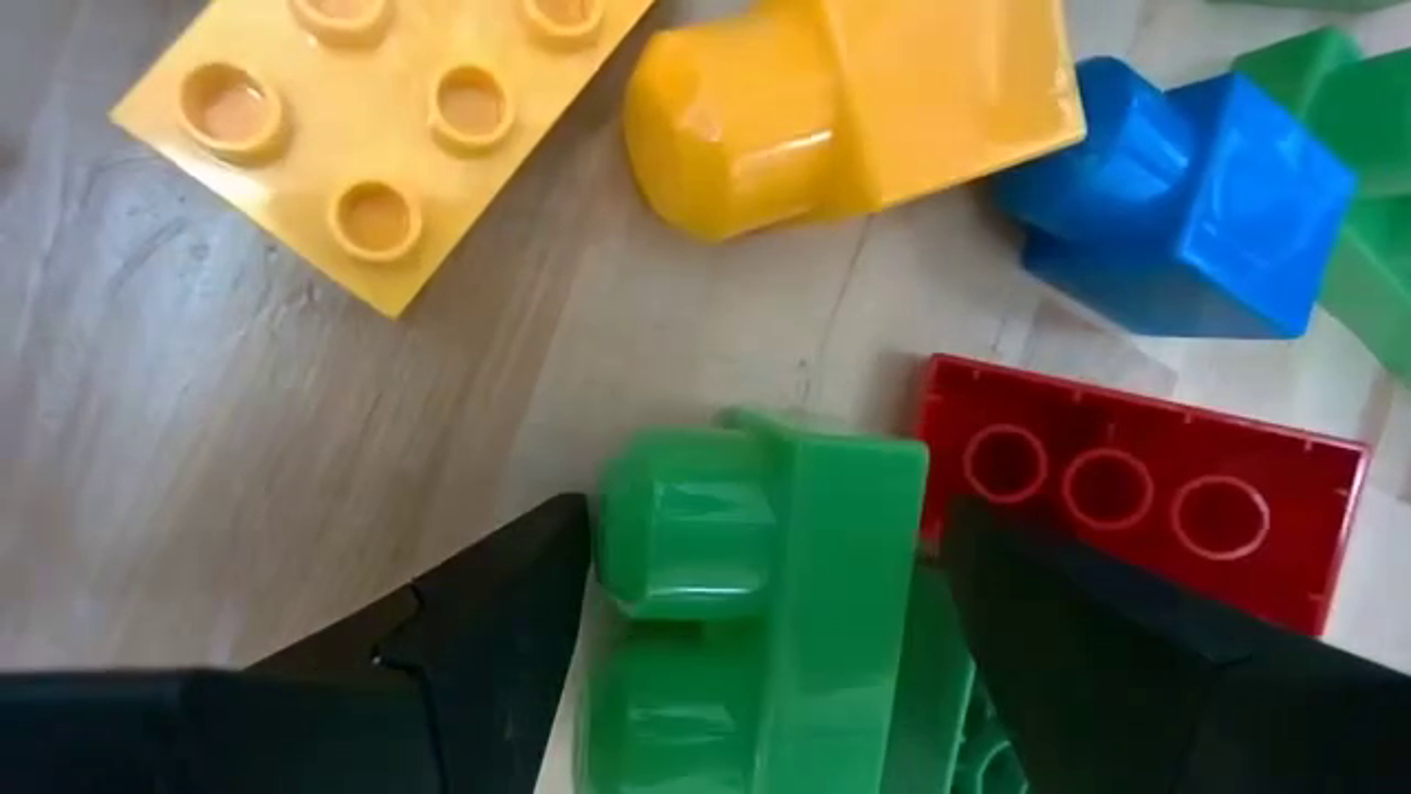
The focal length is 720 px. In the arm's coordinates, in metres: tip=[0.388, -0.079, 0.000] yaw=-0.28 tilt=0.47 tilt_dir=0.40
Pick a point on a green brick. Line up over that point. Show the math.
Green brick: pixel (759, 585)
Spot straight below the gripper: (775, 528)
Offset right in the image ≈ -0.010 m
Offset up in the image ≈ -0.003 m
Image right, in the arm's axes = (cos(yaw), sin(yaw)) = (cos(-0.28), sin(-0.28)) = (0.961, -0.276)
Image up, in the arm's axes = (-sin(yaw), cos(yaw)) = (0.276, 0.961)
Move = offset right × image right + offset up × image up = -0.010 × (0.961, -0.276) + (-0.003) × (0.276, 0.961) = (-0.010, 0.000) m
Target = tip + move = (0.388, -0.079) + (-0.010, 0.000) = (0.378, -0.079) m
Length of the move = √((-0.010)² + 0.000²) = 0.010 m
Lined up to begin with (within 0.02 m)? 0.010 < 0.02, so yes
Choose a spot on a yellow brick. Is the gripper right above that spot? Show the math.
Yellow brick: pixel (362, 122)
Spot straight below the gripper: (775, 528)
Offset right in the image ≈ -0.054 m
Offset up in the image ≈ 0.051 m
Image right, in the arm's axes = (cos(yaw), sin(yaw)) = (cos(-0.28), sin(-0.28)) = (0.961, -0.276)
Image up, in the arm's axes = (-sin(yaw), cos(yaw)) = (0.276, 0.961)
Move = offset right × image right + offset up × image up = -0.054 × (0.961, -0.276) + 0.051 × (0.276, 0.961) = (-0.038, 0.064) m
Target = tip + move = (0.388, -0.079) + (-0.038, 0.064) = (0.350, -0.015) m
Length of the move = √((-0.038)² + 0.064²) = 0.074 m
Lined up (within 0.02 m)? 0.074 ≥ 0.02, so no
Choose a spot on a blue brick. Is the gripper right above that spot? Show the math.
Blue brick: pixel (1178, 199)
Spot straight below the gripper: (775, 528)
Offset right in the image ≈ 0.060 m
Offset up in the image ≈ 0.051 m
Image right, in the arm's axes = (cos(yaw), sin(yaw)) = (cos(-0.28), sin(-0.28)) = (0.961, -0.276)
Image up, in the arm's axes = (-sin(yaw), cos(yaw)) = (0.276, 0.961)
Move = offset right × image right + offset up × image up = 0.060 × (0.961, -0.276) + 0.051 × (0.276, 0.961) = (0.072, 0.032) m
Target = tip + move = (0.388, -0.079) + (0.072, 0.032) = (0.460, -0.047) m
Length of the move = √(0.072² + 0.032²) = 0.079 m
Lined up (within 0.02 m)? 0.079 ≥ 0.02, so no
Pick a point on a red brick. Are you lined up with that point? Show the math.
Red brick: pixel (1136, 490)
Spot straight below the gripper: (775, 528)
Offset right in the image ≈ 0.057 m
Offset up in the image ≈ 0.005 m
Image right, in the arm's axes = (cos(yaw), sin(yaw)) = (cos(-0.28), sin(-0.28)) = (0.961, -0.276)
Image up, in the arm's axes = (-sin(yaw), cos(yaw)) = (0.276, 0.961)
Move = offset right × image right + offset up × image up = 0.057 × (0.961, -0.276) + 0.005 × (0.276, 0.961) = (0.056, -0.011) m
Target = tip + move = (0.388, -0.079) + (0.056, -0.011) = (0.444, -0.090) m
Length of the move = √(0.056² + (-0.011)²) = 0.057 m
Lined up (within 0.02 m)? 0.057 ≥ 0.02, so no
